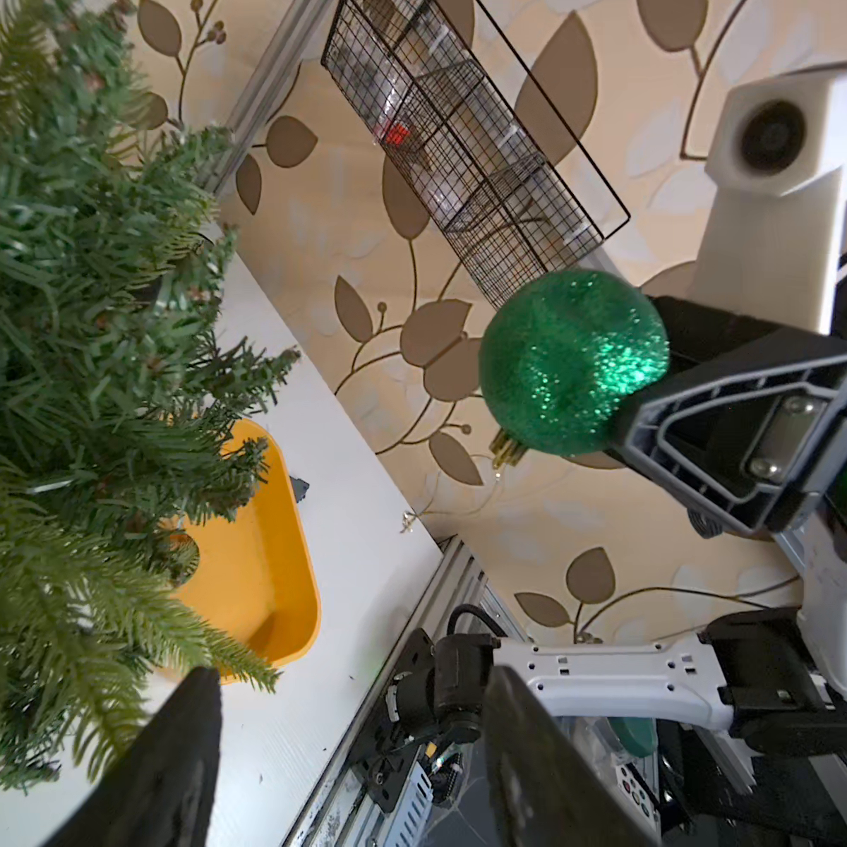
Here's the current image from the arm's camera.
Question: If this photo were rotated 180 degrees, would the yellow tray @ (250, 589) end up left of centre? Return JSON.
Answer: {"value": "no"}

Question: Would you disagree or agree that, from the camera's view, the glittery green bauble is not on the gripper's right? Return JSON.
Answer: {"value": "disagree"}

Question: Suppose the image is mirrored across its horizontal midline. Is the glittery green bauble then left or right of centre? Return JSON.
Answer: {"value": "right"}

